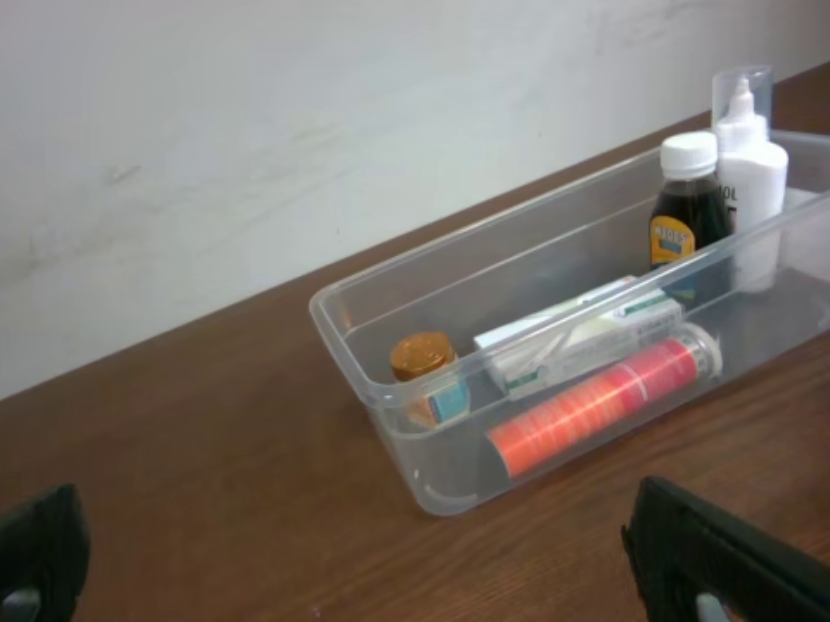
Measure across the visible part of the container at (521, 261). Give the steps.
Physical span ≈ 15.7 cm
Edge pixels: (587, 179), (690, 397)
Apparent span = √((690 − 587)² + (397 − 179)²) = 241 px
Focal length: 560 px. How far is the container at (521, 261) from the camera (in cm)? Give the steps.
Depth = focal length × physical span ÷ apparent span = 560 × 15.7 ÷ 241 = 36.5 cm
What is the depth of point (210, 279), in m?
0.62
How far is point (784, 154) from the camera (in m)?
0.34
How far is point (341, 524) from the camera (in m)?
0.32
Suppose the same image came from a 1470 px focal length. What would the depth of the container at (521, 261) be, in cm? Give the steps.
Depth = focal length × physical span ÷ apparent span = 1470 × 15.7 ÷ 241 = 95.8 cm
